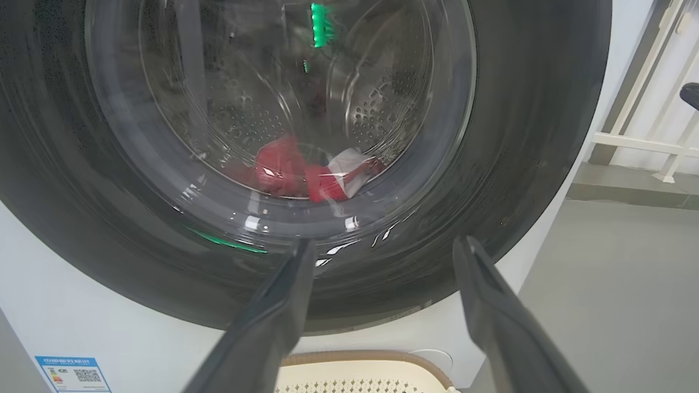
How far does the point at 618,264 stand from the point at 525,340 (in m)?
1.232

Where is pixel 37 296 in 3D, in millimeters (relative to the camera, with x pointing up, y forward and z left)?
(-106, 379, 328)

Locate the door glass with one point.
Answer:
(284, 84)

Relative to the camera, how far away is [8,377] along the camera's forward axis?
537mm

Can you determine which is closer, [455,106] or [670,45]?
[455,106]

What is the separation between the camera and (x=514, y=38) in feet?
0.843

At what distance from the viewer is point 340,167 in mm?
426

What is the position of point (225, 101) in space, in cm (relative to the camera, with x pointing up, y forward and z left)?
(9.8, 38.3, 12.8)

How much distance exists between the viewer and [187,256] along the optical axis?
0.343 m

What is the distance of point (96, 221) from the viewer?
0.312 meters

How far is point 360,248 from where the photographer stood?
371mm

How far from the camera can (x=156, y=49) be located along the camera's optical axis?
0.324 meters

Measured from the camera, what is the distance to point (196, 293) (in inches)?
13.73

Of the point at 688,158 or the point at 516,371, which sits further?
the point at 688,158

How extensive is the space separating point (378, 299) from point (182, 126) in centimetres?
27.4

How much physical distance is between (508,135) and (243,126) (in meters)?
0.277

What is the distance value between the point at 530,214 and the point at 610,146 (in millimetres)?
1646

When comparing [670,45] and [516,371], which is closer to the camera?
[516,371]
